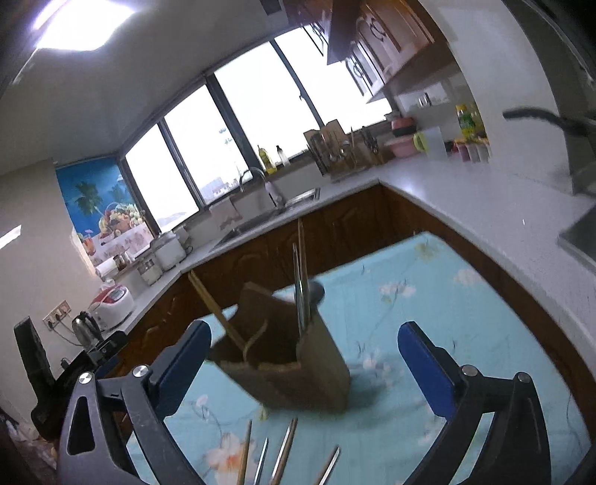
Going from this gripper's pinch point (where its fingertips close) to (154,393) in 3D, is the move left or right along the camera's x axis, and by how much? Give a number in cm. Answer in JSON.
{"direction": "left", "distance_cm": 5.2}

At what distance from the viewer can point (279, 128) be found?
169.5 cm

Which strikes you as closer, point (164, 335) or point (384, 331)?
point (384, 331)

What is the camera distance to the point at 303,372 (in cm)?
21.0

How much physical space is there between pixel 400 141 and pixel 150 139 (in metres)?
2.300

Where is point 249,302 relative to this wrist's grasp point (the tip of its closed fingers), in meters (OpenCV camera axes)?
(-0.066, 0.021, 0.146)

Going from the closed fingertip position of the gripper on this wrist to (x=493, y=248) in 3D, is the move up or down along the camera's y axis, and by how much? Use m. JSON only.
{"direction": "up", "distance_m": 0.049}

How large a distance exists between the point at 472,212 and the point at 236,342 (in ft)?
1.719

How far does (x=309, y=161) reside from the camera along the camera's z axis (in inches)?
64.19

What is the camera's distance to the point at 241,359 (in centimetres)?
28.6

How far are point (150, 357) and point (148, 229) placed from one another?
159.4 cm

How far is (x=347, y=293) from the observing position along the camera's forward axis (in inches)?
18.75

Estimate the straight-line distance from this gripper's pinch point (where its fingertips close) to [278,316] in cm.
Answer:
14.6

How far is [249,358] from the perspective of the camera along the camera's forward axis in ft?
0.771

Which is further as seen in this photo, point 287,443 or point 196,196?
point 196,196

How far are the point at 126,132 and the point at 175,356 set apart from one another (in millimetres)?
2649

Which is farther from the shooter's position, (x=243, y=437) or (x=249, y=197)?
(x=249, y=197)

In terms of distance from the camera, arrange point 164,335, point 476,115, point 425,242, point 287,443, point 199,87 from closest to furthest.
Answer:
point 287,443, point 425,242, point 476,115, point 164,335, point 199,87

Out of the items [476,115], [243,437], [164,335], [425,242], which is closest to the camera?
[243,437]

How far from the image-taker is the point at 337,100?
1.552 m

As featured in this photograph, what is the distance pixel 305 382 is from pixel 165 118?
2499mm

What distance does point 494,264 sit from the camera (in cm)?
29.7

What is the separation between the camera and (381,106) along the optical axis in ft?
4.977

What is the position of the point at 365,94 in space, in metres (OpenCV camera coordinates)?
(0.445, -1.141, 1.282)

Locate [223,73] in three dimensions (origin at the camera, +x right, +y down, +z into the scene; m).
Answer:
(-0.716, -1.649, 1.492)

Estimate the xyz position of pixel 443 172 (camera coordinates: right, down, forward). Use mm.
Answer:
(536, -316, 713)

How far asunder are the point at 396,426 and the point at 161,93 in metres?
2.467
